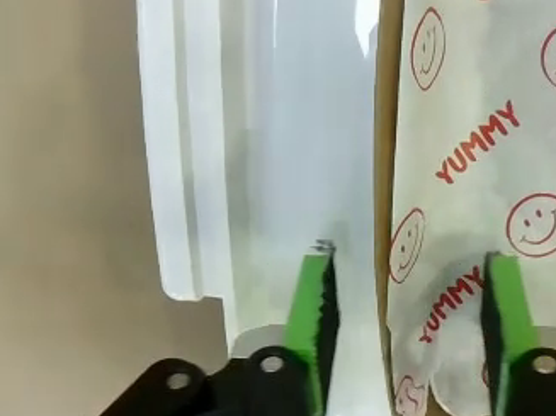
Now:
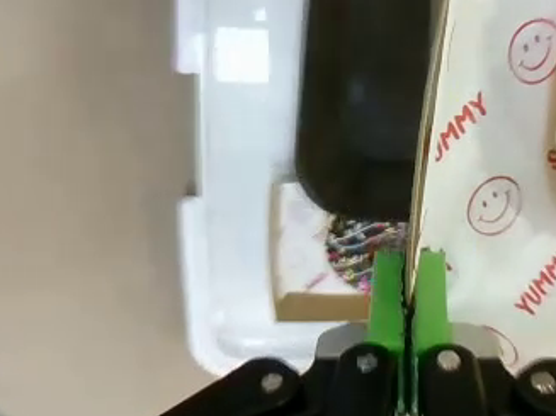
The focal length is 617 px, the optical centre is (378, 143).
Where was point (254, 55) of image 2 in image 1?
hidden
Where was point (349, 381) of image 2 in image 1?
on the gripper
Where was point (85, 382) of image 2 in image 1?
out of view
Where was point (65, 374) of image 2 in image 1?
out of view
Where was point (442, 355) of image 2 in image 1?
on the gripper
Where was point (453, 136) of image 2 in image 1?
moved
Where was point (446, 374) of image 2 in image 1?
on the gripper
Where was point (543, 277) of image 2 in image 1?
moved
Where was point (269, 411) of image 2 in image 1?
on the gripper
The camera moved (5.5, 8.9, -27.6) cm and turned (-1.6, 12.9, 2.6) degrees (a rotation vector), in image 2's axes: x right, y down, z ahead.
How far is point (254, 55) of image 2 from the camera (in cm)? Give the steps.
Match in image 1: hidden, so can't triangulate
Depth by eye ≈ 43.5 cm
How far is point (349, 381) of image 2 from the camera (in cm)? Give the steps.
Match in image 1: it moves with the camera, so can't triangulate
Depth by eye ≈ 10.1 cm
